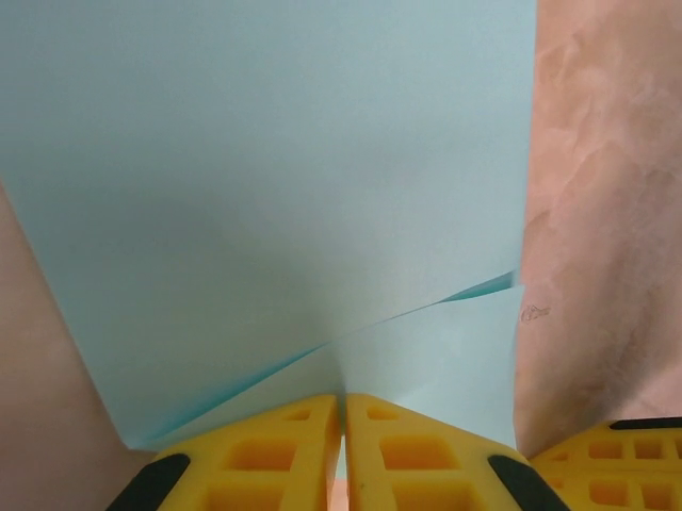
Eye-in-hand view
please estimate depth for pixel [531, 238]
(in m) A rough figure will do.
0.11 meters.
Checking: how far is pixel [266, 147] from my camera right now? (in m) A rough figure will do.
0.07 meters.
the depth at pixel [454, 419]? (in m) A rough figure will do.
0.12 meters.
